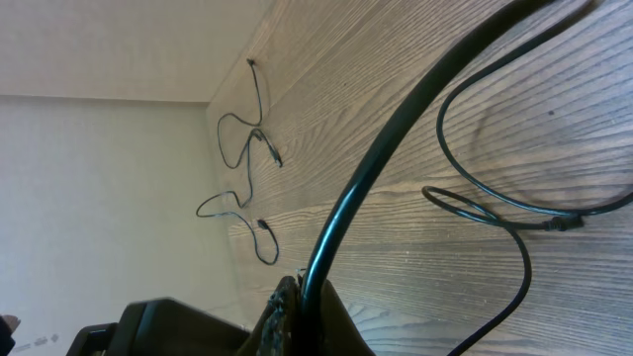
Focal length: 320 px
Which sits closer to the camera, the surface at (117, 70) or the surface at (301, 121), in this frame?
The surface at (301, 121).
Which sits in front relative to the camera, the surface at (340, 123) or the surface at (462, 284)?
The surface at (462, 284).
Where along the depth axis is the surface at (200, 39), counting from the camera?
65.1 cm.
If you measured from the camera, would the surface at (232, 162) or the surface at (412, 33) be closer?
The surface at (412, 33).
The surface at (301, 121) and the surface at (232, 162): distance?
37.1 cm.
